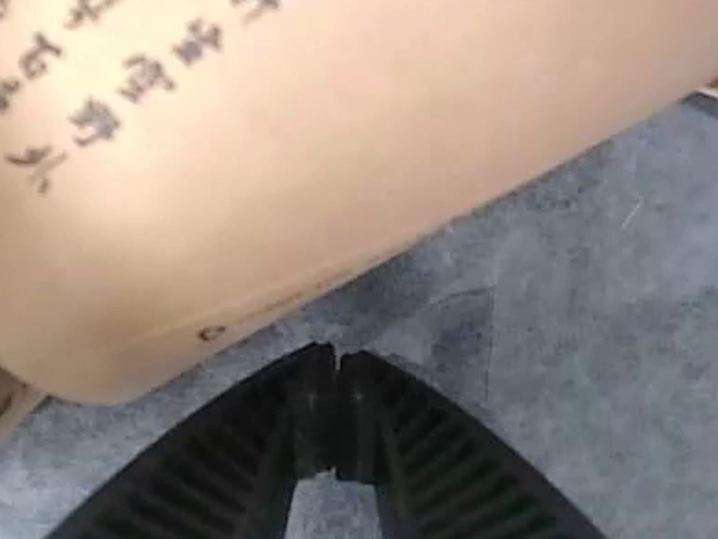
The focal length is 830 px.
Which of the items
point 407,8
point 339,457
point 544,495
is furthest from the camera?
point 339,457

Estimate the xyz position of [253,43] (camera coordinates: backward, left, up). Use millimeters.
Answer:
(-78, 10, 21)

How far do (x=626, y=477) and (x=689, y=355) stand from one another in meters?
0.022

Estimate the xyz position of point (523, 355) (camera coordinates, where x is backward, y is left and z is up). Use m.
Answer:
(-0.134, -0.027, -0.014)

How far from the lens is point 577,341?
0.439 ft

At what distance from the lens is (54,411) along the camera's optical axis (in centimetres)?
13.9

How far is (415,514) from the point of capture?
9.6cm

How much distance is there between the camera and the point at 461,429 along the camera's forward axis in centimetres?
10.8

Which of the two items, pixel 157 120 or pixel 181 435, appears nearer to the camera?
pixel 157 120

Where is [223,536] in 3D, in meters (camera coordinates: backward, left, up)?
(-0.094, 0.015, -0.029)

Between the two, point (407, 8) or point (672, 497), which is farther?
point (672, 497)

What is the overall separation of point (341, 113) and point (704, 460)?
8.9cm

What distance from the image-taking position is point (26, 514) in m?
0.138

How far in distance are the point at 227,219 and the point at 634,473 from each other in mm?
82

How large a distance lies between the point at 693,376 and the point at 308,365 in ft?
0.203

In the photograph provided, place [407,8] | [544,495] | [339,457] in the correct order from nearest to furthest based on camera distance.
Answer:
1. [407,8]
2. [544,495]
3. [339,457]

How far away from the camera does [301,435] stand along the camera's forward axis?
0.377 ft

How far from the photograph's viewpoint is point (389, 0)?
0.244 ft

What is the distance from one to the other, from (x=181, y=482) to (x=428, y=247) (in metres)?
0.057

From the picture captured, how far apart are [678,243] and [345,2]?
8.2 cm

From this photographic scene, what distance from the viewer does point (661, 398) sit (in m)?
0.132

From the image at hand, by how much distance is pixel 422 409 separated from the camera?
0.113 metres
